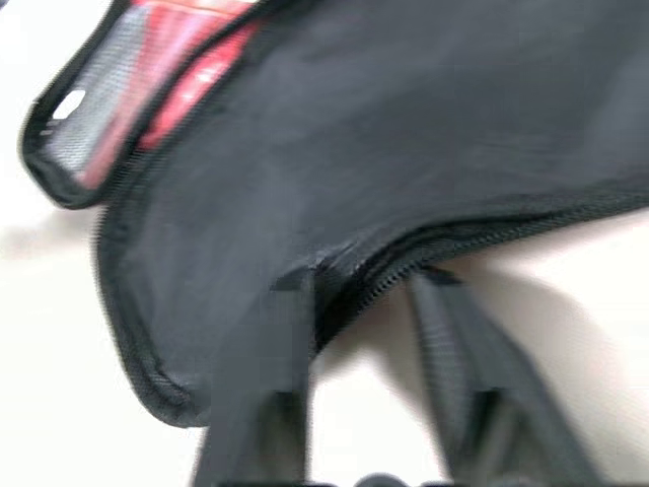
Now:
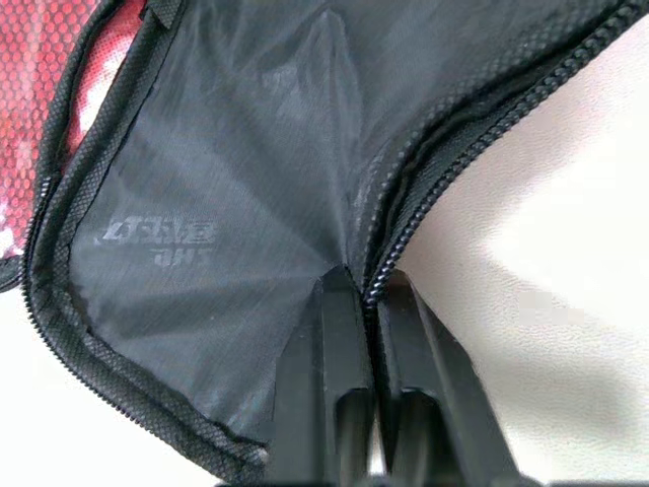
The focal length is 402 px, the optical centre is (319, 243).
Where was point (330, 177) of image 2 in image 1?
moved
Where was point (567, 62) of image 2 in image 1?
on the gripper
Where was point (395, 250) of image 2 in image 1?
on the gripper
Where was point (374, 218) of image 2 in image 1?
moved
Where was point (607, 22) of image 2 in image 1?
on the gripper
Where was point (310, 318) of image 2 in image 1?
on the gripper
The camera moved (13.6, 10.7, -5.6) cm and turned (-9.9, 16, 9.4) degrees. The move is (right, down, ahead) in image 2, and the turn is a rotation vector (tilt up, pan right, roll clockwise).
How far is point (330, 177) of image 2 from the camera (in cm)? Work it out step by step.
Match in image 1: it moved, so can't triangulate
Depth by eye ~ 10.6 cm
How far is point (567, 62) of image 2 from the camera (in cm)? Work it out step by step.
Match in image 1: it moves with the camera, so can't triangulate
Depth by eye ~ 6.3 cm
